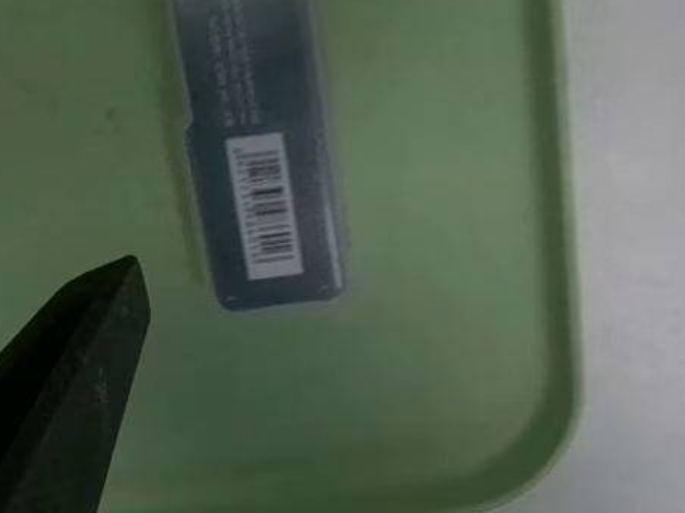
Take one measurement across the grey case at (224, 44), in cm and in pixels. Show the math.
Real size ≈ 3.1 cm
Edge pixels: (176, 51), (314, 33)
Size in pixels = √((314 − 176)² + (51 − 33)²) = 139 px
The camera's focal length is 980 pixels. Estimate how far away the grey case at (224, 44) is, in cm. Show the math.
Distance = focal length × real size ÷ size in pixels = 980 × 3.1 ÷ 139 = 21.9 cm
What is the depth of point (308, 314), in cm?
25.9
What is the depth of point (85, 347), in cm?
10.1
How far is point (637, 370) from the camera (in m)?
0.276
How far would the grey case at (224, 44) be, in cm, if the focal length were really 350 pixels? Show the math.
Distance = focal length × real size ÷ size in pixels = 350 × 3.1 ÷ 139 = 7.8 cm
